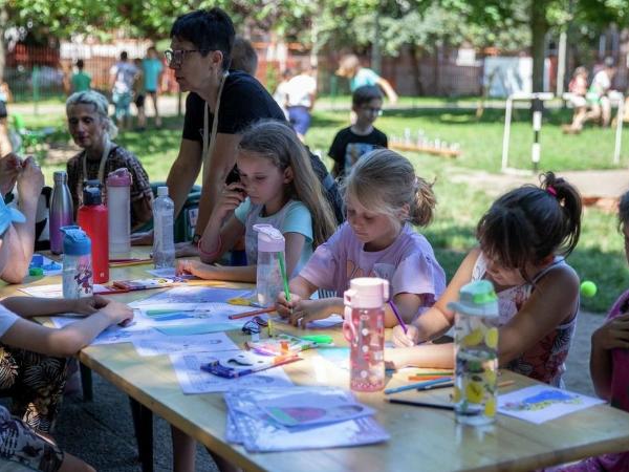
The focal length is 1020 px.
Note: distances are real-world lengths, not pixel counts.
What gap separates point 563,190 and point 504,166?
11.5 m

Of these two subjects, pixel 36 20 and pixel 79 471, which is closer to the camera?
pixel 79 471

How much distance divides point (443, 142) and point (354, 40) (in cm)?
2323

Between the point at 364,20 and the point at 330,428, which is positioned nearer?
the point at 330,428

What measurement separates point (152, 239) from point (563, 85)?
38468mm

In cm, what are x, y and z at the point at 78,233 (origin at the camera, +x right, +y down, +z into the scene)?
(-75, -1, 325)

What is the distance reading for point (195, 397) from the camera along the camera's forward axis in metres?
2.37

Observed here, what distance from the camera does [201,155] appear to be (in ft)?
16.0

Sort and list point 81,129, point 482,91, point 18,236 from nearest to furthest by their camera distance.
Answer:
point 18,236 → point 81,129 → point 482,91

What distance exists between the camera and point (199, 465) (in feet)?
13.7

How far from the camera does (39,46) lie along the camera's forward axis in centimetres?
3490

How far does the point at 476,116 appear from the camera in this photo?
25236 millimetres

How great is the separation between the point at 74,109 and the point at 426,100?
103 feet

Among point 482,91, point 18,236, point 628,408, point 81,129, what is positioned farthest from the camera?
point 482,91

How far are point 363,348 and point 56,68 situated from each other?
32.3 m

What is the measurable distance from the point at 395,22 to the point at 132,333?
3694cm

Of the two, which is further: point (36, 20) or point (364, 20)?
point (364, 20)

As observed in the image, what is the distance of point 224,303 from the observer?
336cm

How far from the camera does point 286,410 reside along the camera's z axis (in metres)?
2.23

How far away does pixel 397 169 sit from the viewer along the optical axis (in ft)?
10.7

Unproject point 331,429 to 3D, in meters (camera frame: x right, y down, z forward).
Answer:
(0.04, 0.41, 2.14)

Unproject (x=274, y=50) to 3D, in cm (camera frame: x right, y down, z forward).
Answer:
(-147, -672, 3706)

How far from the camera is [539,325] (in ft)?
8.77
